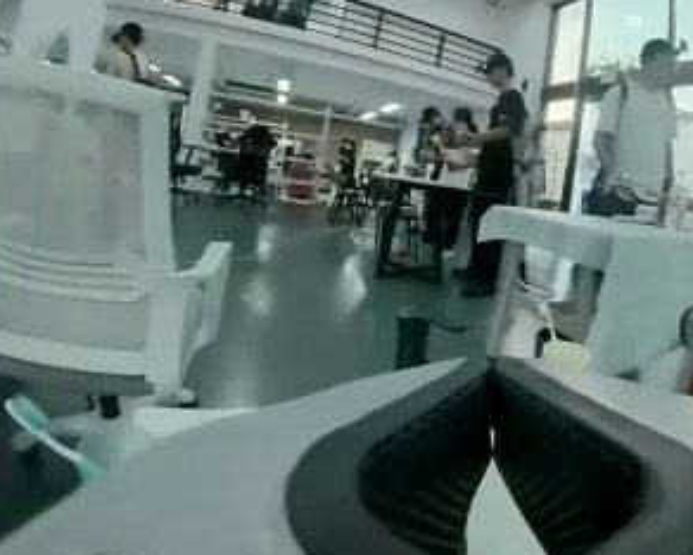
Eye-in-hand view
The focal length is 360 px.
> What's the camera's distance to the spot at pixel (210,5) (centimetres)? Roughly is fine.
476 centimetres
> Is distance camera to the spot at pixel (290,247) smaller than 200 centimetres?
no
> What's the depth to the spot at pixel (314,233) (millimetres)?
4034 millimetres
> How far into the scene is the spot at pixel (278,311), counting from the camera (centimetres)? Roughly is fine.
214 centimetres
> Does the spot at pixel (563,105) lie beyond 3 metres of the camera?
yes
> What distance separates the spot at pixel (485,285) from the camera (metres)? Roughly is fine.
2.62 metres
